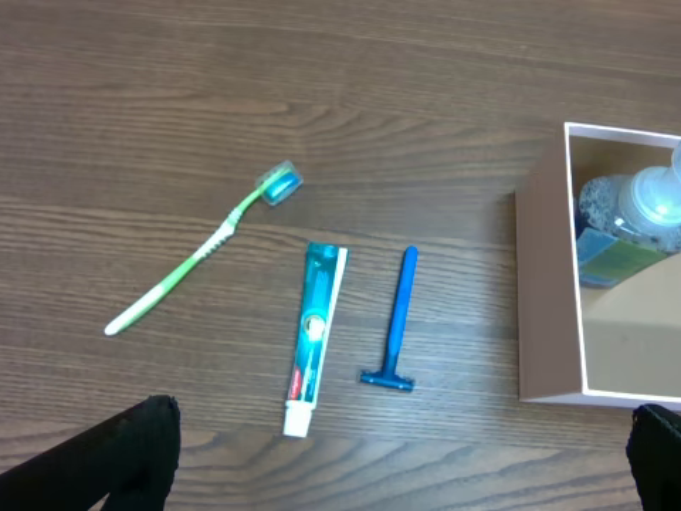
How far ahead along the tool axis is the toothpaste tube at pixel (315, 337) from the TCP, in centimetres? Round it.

approximately 21 cm

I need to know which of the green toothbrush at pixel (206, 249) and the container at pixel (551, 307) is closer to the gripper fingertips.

the container

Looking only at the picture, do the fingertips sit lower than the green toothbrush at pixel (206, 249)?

yes

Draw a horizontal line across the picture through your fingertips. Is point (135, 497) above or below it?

below

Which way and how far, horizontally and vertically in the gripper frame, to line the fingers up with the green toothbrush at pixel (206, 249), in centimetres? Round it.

left by 16 cm, down by 8 cm

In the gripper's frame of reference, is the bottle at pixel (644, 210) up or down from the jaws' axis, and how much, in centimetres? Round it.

down by 3 cm

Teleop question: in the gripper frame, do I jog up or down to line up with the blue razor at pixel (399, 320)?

down

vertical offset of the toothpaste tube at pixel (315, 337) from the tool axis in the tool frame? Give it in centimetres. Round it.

down by 13 cm

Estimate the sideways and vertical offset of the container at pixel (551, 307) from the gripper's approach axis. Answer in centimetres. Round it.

right by 10 cm, down by 10 cm

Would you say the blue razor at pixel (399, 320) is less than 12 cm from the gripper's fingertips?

no

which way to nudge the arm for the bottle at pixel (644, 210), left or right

right

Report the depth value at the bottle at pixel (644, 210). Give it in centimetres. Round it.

approximately 29 cm

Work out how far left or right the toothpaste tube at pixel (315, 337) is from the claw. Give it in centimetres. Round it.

left by 7 cm

